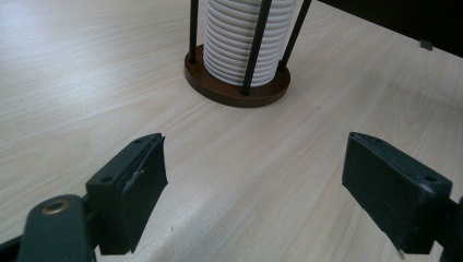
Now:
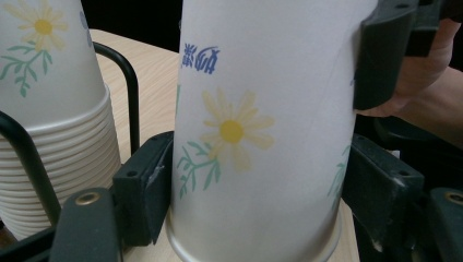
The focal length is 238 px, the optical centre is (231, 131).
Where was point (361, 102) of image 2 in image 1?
moved
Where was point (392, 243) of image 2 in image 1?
on the gripper
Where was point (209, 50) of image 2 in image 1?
out of view
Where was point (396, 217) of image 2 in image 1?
on the gripper
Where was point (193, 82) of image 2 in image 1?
out of view
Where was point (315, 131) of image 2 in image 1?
out of view
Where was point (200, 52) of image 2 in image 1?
out of view
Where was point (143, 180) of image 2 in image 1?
on the gripper
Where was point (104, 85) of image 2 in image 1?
out of view
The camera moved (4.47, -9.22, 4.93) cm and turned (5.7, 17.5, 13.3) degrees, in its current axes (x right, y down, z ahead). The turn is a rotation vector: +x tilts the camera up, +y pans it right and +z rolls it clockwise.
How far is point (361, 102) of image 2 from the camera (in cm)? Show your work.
In image 1: it moved, so can't triangulate
Depth ≈ 5.9 cm
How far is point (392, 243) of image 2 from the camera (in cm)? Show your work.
In image 1: it moves with the camera, so can't triangulate
Depth ≈ 6.6 cm
